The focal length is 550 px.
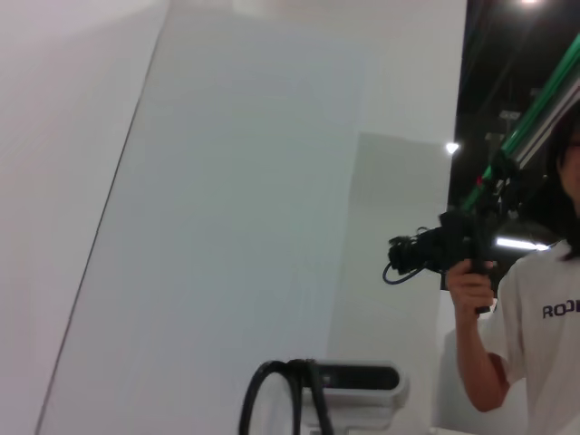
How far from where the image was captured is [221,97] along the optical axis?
96.3 cm

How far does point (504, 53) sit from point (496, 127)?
0.832 meters

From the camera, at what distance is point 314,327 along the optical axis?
2.727ft

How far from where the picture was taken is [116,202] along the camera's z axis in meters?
0.880

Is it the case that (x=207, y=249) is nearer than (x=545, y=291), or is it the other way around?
(x=207, y=249)

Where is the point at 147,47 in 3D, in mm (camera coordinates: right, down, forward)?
(-237, -299, 964)

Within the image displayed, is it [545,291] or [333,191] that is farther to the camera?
[545,291]

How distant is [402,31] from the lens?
6.788ft

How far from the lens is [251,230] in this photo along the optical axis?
34.52 inches

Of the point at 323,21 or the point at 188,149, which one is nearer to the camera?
the point at 188,149

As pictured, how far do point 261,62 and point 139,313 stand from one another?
19.20 inches

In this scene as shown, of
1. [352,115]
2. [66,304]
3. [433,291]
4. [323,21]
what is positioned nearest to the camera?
[66,304]

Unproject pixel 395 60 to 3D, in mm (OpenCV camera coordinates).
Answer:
(407, -584, 2026)

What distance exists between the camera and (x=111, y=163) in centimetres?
88.5

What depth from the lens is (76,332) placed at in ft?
2.637

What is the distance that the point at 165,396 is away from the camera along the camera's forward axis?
0.778m

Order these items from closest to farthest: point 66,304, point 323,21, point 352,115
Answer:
point 66,304
point 352,115
point 323,21

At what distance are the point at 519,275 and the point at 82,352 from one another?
2.825 feet

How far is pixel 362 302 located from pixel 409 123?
0.658 meters

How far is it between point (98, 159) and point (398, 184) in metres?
1.226

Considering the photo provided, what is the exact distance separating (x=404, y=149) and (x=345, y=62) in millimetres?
953

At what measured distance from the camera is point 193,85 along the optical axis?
968mm

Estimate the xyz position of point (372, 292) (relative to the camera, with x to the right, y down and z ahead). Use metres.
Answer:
(0.279, 0.230, 1.753)
